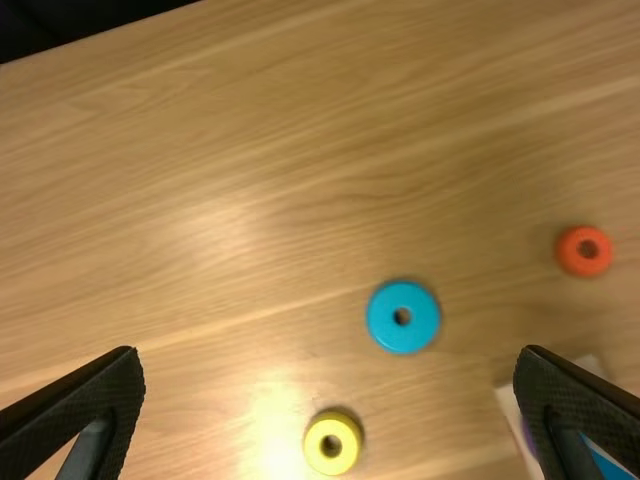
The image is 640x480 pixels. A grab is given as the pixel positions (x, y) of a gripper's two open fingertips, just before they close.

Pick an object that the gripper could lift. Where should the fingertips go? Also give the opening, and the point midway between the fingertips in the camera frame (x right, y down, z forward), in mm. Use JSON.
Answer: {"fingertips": [[565, 218], [590, 286]], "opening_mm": 62, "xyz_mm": [224, 12, 342]}

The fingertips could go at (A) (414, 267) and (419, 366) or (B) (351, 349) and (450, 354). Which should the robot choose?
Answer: A

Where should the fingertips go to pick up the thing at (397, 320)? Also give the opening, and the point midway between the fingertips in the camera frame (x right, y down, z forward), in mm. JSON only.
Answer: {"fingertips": [[393, 363], [408, 271]], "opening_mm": 82, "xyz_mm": [69, 70, 347]}

